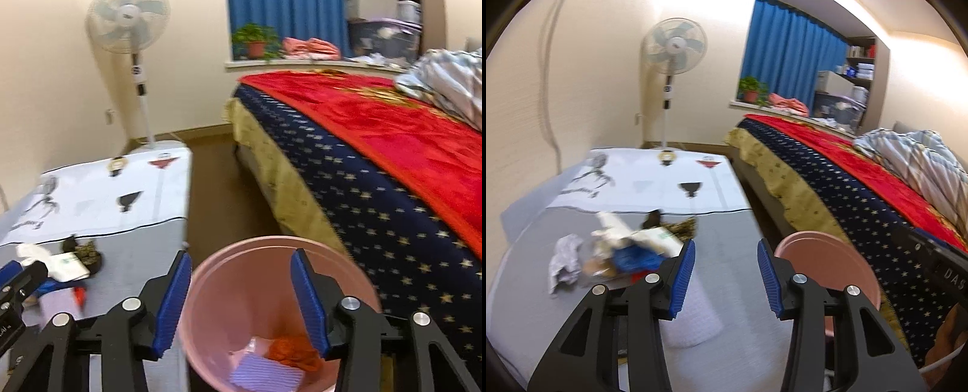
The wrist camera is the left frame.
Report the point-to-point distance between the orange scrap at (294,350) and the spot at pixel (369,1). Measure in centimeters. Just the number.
261.3
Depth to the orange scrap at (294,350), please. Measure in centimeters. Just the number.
40.7
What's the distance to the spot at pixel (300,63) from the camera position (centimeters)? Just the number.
155.2
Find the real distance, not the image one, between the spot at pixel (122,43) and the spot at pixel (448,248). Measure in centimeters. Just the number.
150.1
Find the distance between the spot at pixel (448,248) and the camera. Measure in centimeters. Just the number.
16.7
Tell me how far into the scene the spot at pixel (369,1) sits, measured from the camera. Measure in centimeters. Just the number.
155.3
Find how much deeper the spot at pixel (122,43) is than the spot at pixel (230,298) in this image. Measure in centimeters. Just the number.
68.1
